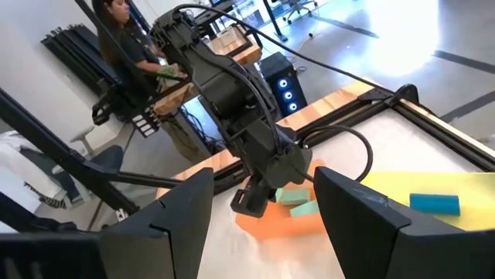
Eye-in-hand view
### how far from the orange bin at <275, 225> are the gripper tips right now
391 mm away.

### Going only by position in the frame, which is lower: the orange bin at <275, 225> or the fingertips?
The orange bin at <275, 225> is lower in the frame.

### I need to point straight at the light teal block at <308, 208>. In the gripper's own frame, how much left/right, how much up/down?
It's 106 mm to the right and 235 mm down in the gripper's frame.

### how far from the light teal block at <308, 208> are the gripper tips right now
397 mm away.

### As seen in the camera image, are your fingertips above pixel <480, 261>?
Yes.

